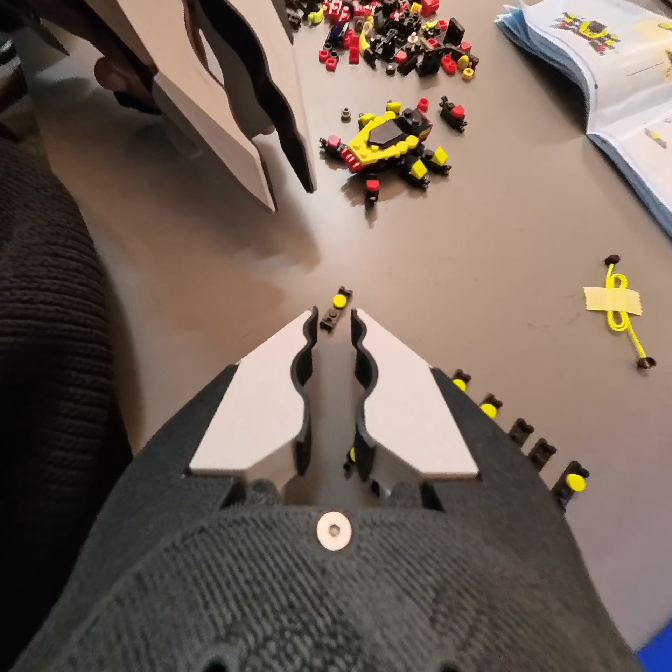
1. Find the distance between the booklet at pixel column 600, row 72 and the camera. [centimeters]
19.9 centimeters
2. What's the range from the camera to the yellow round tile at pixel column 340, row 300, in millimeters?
170 millimeters
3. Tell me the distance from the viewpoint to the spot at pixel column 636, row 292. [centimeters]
17.8 centimeters
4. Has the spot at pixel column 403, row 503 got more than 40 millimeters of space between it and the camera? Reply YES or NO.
YES
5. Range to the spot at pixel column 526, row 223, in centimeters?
19.2 centimeters
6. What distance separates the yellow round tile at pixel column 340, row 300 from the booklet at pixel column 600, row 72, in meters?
0.248 meters
